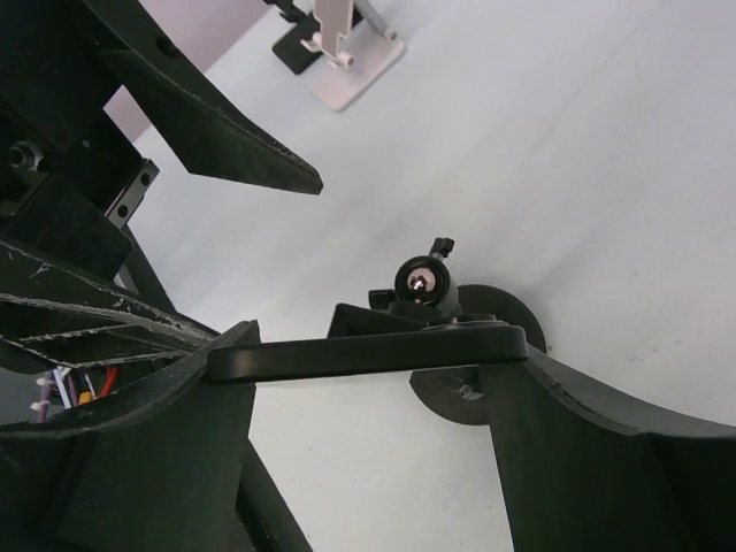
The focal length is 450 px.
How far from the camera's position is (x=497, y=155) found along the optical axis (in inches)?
16.37

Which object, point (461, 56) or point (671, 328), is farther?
point (461, 56)

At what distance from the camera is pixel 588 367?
329 millimetres

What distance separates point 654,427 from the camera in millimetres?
64

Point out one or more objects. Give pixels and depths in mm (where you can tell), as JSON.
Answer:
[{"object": "white stand", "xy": [344, 47]}, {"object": "phone", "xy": [368, 352], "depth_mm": 105}]

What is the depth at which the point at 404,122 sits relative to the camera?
0.468 m

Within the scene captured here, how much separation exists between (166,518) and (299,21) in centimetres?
55.6

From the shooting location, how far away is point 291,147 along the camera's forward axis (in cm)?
51.6

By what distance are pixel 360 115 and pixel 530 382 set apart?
0.447m

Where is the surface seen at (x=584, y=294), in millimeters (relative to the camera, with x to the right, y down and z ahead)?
(164, 12, 347)

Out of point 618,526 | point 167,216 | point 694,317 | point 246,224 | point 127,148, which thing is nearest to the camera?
point 618,526

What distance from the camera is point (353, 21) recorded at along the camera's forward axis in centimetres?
54.4

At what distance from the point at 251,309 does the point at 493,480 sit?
0.907ft

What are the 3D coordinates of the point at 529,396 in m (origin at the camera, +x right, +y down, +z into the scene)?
(0.035, 0.026, 0.101)

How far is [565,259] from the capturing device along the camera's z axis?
0.361 m

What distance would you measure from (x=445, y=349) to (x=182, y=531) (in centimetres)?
6.6

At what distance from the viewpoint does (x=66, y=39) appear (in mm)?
168

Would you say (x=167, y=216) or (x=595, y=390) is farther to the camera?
(x=167, y=216)
